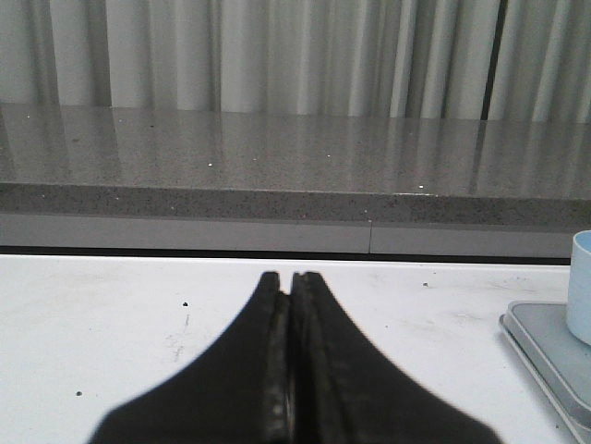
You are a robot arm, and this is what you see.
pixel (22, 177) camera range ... 58.2 centimeters
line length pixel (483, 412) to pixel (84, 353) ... 34.2 centimeters
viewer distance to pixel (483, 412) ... 36.1 centimeters
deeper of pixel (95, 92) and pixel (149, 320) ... pixel (95, 92)
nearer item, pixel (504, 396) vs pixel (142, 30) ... pixel (504, 396)
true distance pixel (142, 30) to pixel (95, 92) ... 19.4 centimeters
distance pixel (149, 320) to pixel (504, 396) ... 33.4 centimeters
